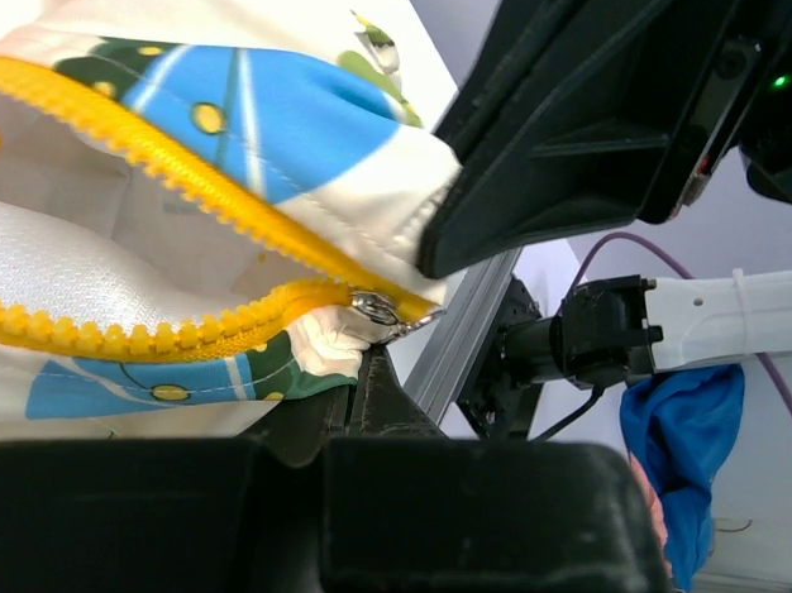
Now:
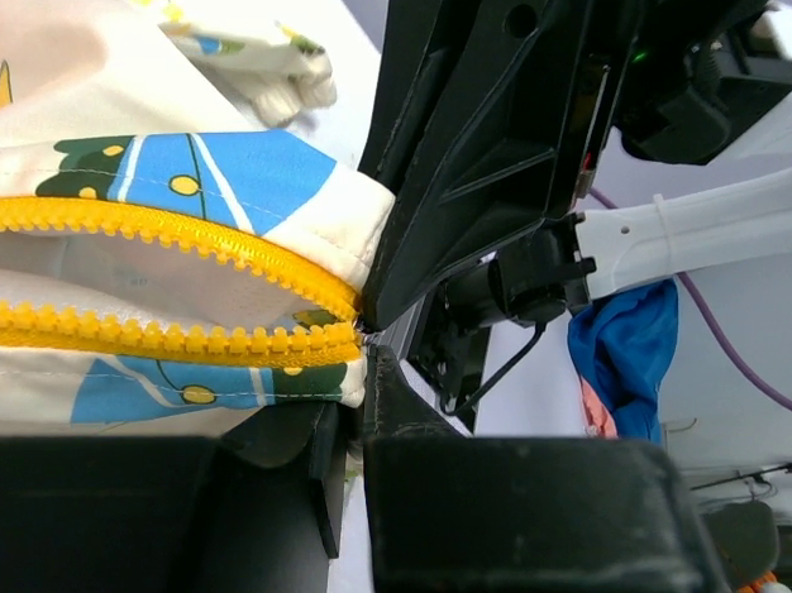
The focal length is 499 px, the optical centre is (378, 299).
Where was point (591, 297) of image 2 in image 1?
[656, 368]
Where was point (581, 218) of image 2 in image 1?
[652, 285]
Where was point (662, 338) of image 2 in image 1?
[723, 425]
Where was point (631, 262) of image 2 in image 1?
[705, 340]
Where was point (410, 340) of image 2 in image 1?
[462, 384]
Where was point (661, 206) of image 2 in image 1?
[739, 282]
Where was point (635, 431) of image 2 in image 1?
[684, 521]
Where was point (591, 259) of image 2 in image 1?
[658, 328]
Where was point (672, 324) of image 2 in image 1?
[735, 412]
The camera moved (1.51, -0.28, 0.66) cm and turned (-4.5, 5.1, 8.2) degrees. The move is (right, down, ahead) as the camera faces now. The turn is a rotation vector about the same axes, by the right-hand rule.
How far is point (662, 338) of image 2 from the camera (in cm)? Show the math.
Match in image 1: (723, 425)
Lens distortion: small
Corrected for the turn = (723, 425) rotated by (4.5, -5.1, -8.2) degrees = (668, 335)
Parallax in x = 668 − 662 = 6 px, too small to triangulate
Depth by eye ≈ 83.6 cm
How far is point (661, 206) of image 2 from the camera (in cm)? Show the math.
Match in image 1: (739, 282)
Lens distortion: small
Corrected for the turn = (739, 282) rotated by (4.5, -5.1, -8.2) degrees = (670, 199)
Parallax in x = 670 − 661 = 9 px, too small to triangulate
Depth by eye ≈ 39.4 cm
